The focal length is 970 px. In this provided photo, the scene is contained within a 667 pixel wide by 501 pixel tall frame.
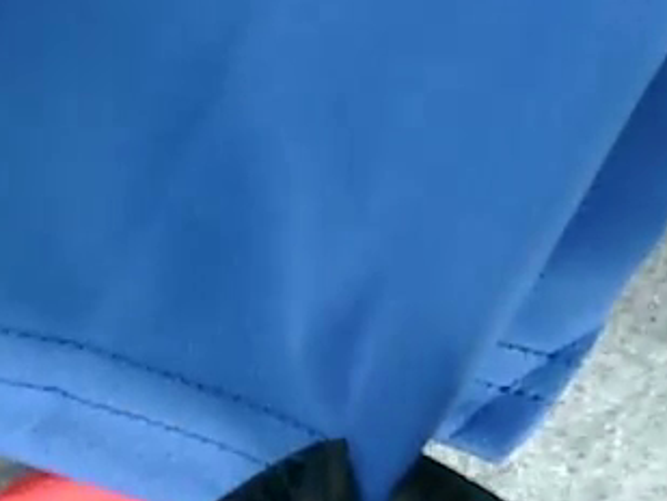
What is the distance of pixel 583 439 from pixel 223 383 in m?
0.069

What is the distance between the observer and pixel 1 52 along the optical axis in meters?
0.131

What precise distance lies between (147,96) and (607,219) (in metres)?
0.069

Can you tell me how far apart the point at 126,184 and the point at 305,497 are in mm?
50

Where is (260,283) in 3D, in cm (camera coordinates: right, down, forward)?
(-1.0, 0.5, 14.0)

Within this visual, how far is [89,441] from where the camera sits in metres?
0.142

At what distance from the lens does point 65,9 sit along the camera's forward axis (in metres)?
0.132

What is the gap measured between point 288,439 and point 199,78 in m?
0.053

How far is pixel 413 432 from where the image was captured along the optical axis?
12.8 centimetres

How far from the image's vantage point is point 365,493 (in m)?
0.130

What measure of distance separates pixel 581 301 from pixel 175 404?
6.4 cm

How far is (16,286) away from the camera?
0.463ft

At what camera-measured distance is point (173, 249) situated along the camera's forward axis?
0.141 meters

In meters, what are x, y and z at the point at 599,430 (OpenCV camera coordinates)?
(0.048, 0.033, 0.172)

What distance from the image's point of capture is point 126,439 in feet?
0.468

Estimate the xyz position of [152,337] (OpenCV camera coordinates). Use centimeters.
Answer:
(-2.6, 1.3, 14.4)

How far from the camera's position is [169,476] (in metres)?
0.142

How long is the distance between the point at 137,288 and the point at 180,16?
0.038 m
